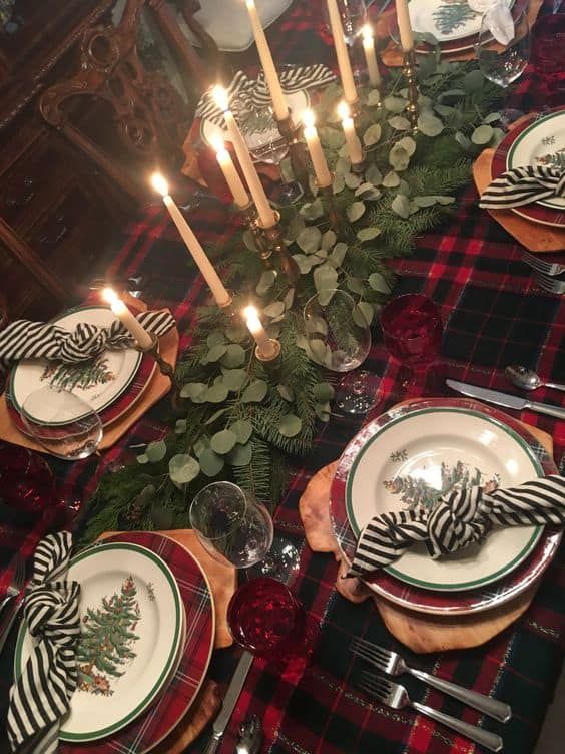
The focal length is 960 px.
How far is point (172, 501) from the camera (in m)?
1.35
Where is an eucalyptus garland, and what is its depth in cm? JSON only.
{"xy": [352, 259], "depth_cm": 147.1}
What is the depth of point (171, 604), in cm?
121.5
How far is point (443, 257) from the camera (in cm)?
146.6
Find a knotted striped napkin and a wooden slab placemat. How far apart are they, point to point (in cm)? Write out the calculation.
Knotted striped napkin: pixel (48, 652), depth ≈ 121.7 cm
Wooden slab placemat: pixel (391, 613), depth ≈ 114.6 cm
Offset across the image ≈ 42.9 cm
Depth offset = 121.7 − 114.6 = 7.1 cm
Total distance = √(offset across the image² + depth offset²) = √(42.9² + 7.1²) = 43.5 cm
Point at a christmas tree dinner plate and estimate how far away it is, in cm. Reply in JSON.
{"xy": [119, 637], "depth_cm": 121.9}
